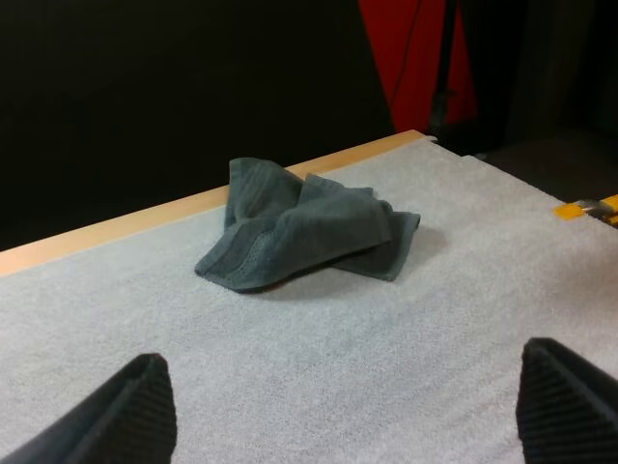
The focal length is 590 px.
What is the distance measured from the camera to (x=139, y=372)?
90 millimetres

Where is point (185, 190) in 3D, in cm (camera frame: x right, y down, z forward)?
(-24.3, -9.3, 106.2)

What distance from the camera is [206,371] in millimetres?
560

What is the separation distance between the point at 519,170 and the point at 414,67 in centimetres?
34.9

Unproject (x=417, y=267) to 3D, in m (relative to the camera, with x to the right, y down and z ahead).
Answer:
(0.115, 0.029, 0.698)

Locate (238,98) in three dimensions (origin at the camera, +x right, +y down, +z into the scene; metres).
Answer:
(-0.148, -0.260, 1.062)

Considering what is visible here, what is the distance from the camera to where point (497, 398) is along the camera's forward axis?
0.530 meters

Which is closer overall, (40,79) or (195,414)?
(195,414)

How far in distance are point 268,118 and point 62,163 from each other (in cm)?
37.1

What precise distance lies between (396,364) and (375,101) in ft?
2.611

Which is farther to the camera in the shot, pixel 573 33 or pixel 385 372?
pixel 573 33

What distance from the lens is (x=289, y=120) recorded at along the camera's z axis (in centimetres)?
113.7

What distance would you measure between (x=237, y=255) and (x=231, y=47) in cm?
48.7

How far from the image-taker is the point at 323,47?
3.683ft

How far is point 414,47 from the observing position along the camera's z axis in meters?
1.292

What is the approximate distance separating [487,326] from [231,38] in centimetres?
68.0

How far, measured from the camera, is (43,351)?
58.5 cm

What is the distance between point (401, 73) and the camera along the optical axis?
4.251 feet

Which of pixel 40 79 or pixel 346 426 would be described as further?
pixel 40 79

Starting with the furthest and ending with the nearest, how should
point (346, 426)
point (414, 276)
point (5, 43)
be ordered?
point (5, 43), point (414, 276), point (346, 426)

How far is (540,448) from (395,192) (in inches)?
30.23

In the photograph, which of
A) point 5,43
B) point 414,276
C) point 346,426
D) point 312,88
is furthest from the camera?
point 312,88

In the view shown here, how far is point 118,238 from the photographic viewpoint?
75.3 centimetres
